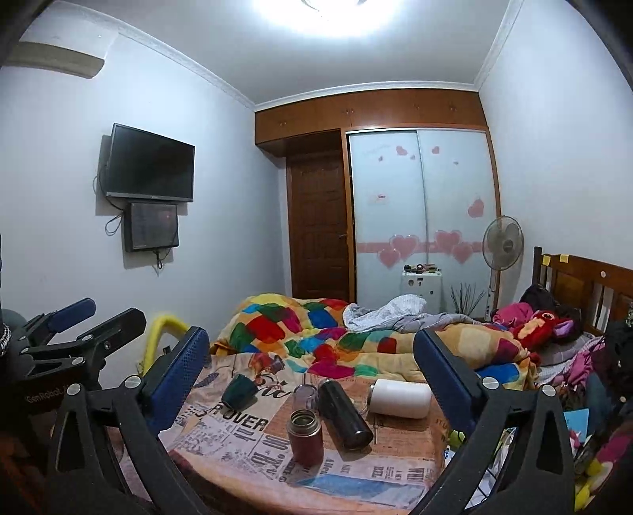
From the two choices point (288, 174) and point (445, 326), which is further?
point (288, 174)

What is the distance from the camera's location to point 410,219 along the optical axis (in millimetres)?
2189

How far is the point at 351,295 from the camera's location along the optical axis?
246.0 cm

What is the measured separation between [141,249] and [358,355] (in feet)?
4.28

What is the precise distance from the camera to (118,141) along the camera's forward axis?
37.50 inches

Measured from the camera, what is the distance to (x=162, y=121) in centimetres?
131.7

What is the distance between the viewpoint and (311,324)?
1248 mm

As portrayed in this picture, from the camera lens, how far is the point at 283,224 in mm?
3301

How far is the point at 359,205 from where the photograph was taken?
2353 mm

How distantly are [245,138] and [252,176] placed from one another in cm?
46.0

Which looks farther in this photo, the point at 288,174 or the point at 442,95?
the point at 288,174

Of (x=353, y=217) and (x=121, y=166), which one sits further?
(x=353, y=217)

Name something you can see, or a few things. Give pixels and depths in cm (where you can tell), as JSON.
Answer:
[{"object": "wooden headboard", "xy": [582, 281]}, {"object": "white flask", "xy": [400, 398], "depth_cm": 43.9}, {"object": "clear cup", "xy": [305, 396]}, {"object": "red plush toy", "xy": [542, 323]}, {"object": "dark green cup", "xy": [239, 391], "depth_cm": 53.6}, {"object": "black flask", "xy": [344, 414], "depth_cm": 42.8}]

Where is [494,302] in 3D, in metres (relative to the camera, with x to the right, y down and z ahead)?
(1.825, 0.393, 1.880)

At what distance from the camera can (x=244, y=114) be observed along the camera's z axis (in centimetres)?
232.7

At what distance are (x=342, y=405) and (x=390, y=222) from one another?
2.06m

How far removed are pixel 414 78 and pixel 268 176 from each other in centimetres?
211.6

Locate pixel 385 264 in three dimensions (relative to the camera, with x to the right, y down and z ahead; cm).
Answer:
(75.1, 2.7, 232.7)
